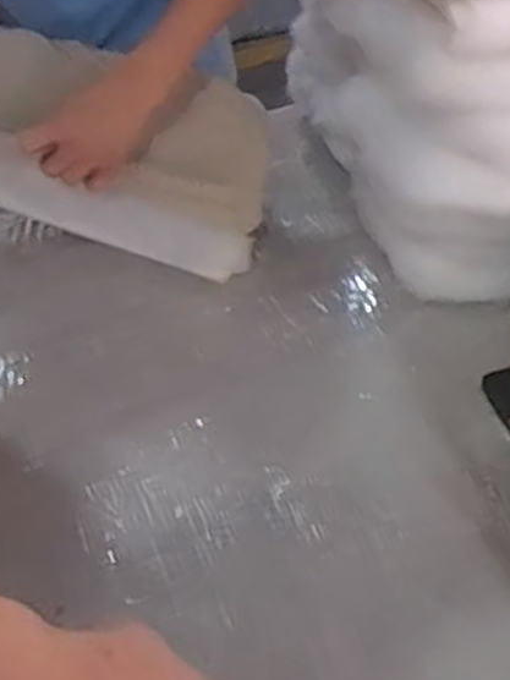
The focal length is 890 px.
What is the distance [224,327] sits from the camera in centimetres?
98.6

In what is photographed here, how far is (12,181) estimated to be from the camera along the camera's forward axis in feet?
3.334

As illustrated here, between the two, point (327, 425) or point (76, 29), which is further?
point (76, 29)

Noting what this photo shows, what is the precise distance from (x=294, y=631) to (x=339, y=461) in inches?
6.57

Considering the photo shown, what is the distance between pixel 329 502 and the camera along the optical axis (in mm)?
840

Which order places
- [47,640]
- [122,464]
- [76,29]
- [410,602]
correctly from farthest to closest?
[76,29] > [122,464] > [410,602] > [47,640]

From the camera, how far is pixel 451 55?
74.4 cm

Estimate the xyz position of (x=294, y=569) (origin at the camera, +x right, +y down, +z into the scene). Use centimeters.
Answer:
(3.5, 19.8, 80.2)

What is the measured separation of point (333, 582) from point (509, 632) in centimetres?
15.0

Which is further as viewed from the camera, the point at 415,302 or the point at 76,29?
the point at 76,29

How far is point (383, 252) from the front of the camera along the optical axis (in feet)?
3.279

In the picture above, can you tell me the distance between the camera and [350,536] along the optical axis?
2.684 feet

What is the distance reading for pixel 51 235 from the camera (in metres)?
1.099

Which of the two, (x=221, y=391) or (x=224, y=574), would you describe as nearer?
(x=224, y=574)

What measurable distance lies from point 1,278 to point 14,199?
0.095 meters

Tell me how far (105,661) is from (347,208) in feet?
2.242

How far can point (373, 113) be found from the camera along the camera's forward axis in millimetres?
851

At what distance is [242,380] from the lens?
930mm

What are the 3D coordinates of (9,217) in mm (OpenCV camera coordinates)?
(-305, -153, 1112)

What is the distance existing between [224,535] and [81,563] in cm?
12.6

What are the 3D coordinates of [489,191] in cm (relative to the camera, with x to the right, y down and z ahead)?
(22.4, -14.1, 83.6)

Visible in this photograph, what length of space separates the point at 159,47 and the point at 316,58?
0.245m

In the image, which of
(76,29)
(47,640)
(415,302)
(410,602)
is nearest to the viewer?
(47,640)
